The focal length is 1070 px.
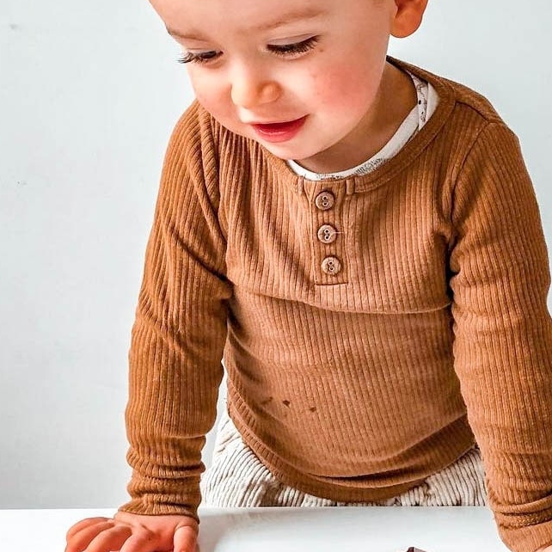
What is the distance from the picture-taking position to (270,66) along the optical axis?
2.26 ft

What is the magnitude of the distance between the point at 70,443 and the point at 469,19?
2.55 ft

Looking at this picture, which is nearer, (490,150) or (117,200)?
(490,150)

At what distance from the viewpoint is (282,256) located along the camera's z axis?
891 millimetres

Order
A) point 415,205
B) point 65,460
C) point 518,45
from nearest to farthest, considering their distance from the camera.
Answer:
point 415,205 → point 518,45 → point 65,460

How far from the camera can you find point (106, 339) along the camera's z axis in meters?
1.44

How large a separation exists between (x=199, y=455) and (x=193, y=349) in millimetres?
94

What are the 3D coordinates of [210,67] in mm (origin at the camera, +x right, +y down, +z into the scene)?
(-42, -135, 703)

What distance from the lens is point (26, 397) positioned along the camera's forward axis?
147cm

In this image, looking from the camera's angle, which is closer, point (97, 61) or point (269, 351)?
point (269, 351)

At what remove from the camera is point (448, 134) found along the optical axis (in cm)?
86

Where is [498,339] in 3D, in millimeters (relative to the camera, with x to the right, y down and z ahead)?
(177, 50, 846)

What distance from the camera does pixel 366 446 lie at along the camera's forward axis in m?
1.01

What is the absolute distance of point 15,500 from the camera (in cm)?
152

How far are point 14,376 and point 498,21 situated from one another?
78 cm

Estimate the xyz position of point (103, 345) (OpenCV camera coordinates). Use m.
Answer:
(-0.23, 0.09, 1.44)

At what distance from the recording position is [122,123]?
135 cm

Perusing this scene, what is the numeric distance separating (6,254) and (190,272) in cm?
56

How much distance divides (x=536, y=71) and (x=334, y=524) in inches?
25.8

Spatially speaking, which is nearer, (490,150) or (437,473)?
(490,150)

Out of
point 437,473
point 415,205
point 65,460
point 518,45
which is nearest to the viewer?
point 415,205

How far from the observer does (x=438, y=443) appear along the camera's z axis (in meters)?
1.03

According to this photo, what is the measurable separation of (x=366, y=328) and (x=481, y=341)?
4.5 inches
